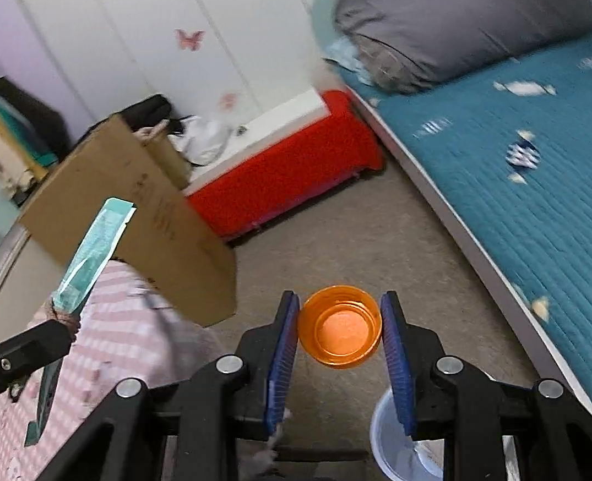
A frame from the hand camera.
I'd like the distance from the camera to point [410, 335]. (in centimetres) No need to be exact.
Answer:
9 centimetres
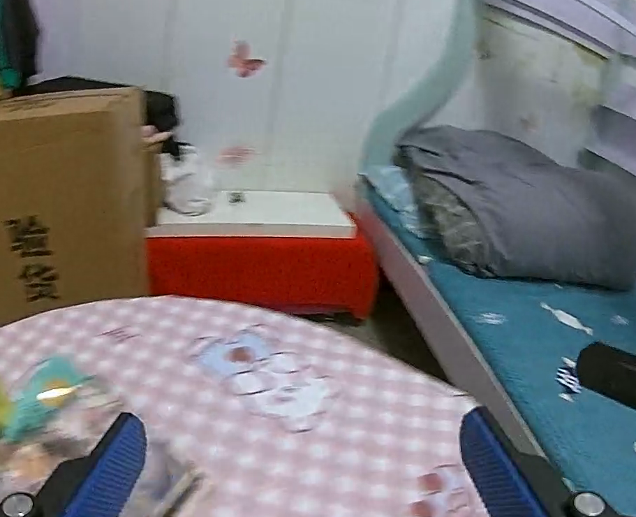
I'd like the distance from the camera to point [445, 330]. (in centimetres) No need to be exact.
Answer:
106 centimetres
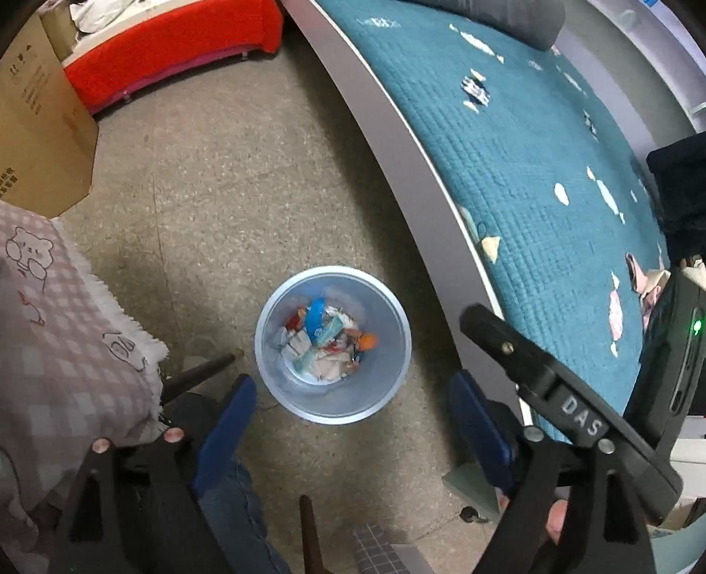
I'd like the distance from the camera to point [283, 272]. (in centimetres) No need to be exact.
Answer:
69 centimetres
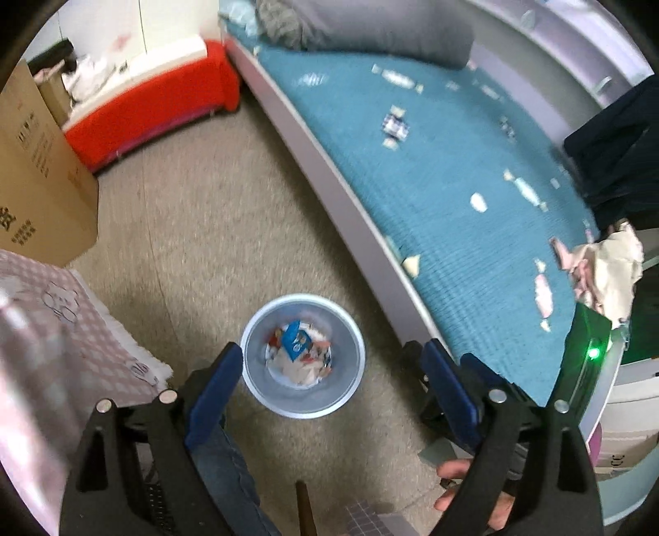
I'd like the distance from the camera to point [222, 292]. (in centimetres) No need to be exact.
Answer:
73 centimetres
